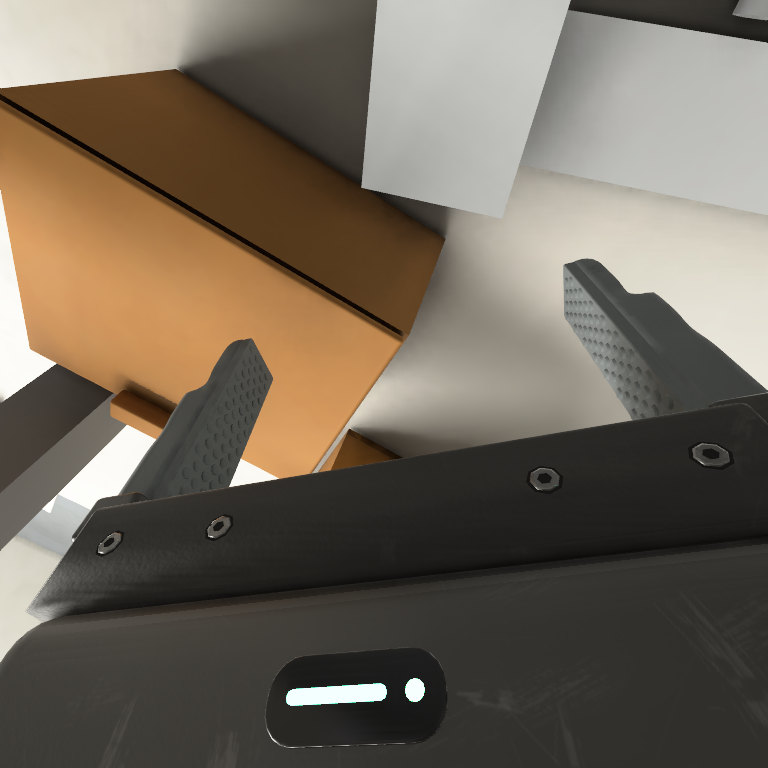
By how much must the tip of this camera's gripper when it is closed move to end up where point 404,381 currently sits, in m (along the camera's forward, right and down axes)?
(0.188, 0.010, 0.019)

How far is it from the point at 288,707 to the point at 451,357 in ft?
0.92

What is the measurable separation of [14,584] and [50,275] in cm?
434.4

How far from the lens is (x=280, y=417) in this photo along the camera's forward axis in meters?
0.22

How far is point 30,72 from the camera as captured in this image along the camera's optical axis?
25.8 cm

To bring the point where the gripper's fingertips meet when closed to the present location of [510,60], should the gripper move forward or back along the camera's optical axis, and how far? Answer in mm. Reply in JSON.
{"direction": "back", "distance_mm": 36}

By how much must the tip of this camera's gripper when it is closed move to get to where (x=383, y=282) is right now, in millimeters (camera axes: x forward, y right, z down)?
(43, -7, -26)

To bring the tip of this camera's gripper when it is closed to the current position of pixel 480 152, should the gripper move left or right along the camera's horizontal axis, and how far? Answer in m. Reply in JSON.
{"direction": "right", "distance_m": 0.023}

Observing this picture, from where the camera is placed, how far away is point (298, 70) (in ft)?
0.73

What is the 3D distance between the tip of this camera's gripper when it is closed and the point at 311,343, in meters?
0.05

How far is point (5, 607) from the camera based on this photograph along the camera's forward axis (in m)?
3.12

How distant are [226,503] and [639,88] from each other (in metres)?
0.22

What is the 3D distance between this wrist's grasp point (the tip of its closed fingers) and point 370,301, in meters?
0.03

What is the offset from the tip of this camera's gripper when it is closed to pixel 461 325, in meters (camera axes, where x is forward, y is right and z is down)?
(0.142, 0.047, -0.020)

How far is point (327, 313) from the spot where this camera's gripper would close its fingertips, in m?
0.04

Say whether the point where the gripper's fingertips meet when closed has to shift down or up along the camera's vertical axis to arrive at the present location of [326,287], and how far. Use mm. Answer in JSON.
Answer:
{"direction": "up", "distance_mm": 19}

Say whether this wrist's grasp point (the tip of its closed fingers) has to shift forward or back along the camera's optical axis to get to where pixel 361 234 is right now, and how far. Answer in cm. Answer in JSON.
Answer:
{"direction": "forward", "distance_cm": 6.2}

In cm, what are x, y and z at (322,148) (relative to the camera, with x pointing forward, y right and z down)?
(24.3, -3.6, -13.7)

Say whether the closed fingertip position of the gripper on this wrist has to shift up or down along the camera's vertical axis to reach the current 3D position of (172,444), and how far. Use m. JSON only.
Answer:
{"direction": "down", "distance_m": 0.037}

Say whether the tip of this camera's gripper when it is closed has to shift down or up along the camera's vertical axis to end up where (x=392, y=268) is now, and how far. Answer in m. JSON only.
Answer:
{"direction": "up", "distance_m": 0.036}
